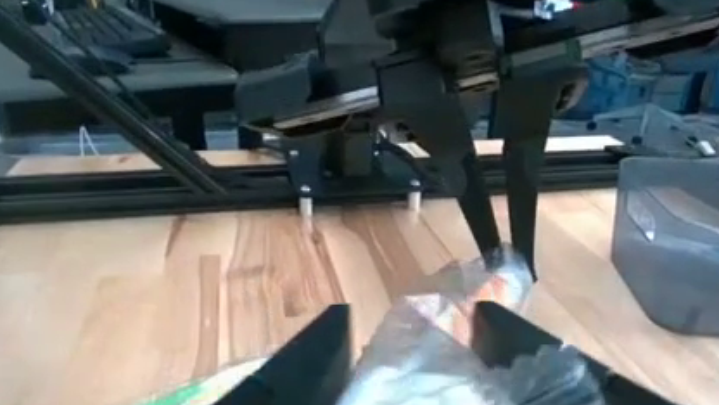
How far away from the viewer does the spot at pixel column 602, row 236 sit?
50.1 cm
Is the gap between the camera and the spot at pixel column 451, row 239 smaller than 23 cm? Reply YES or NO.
NO
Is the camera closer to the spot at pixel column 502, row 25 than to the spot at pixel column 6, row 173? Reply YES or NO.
YES
